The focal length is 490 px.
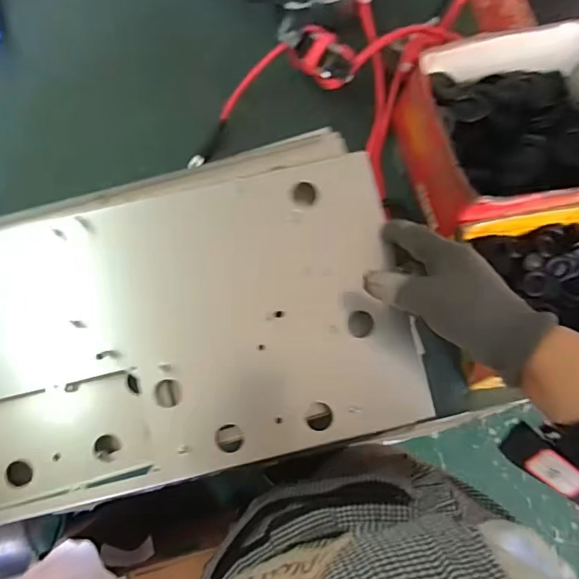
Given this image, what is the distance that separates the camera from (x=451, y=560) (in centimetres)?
23.0

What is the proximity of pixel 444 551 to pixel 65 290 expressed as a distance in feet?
1.15

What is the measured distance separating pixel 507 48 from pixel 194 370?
516 mm

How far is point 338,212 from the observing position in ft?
1.48

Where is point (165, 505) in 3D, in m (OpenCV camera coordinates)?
(-0.200, 0.350, 0.732)

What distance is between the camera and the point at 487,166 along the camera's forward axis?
0.64 meters

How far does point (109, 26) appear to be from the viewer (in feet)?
2.35

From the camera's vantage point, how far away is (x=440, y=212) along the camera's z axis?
0.59m

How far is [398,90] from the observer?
2.198 ft

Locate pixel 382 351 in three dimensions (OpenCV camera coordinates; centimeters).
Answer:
(8.0, 5.7, 42.8)

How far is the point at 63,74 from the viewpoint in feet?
2.28

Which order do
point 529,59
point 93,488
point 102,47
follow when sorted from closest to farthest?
1. point 93,488
2. point 529,59
3. point 102,47

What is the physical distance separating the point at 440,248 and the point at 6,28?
682 mm

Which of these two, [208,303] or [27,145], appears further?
[27,145]

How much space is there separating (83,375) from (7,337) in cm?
7.2

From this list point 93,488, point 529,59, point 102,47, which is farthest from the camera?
point 102,47

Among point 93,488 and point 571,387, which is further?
point 93,488

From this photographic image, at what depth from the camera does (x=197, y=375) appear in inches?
16.28

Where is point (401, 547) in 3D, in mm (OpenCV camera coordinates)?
(59, 138, 248)

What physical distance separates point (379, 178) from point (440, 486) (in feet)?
1.27

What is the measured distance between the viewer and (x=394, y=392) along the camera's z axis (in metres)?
0.42

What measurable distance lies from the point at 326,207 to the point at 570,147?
351 millimetres
